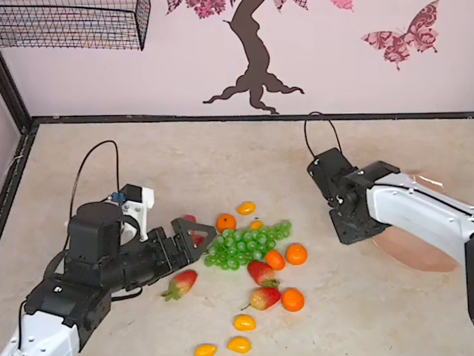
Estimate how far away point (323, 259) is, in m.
0.991
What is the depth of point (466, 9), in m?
1.076
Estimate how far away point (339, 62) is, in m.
1.175
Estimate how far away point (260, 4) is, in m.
1.048
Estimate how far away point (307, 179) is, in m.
1.119
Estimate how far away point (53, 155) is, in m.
1.162
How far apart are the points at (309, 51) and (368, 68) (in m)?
0.151
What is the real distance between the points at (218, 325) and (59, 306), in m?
0.402
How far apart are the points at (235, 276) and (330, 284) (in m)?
0.183
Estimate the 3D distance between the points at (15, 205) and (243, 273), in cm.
52.6
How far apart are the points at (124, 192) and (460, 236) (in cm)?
46.1
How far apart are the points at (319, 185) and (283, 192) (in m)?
0.283
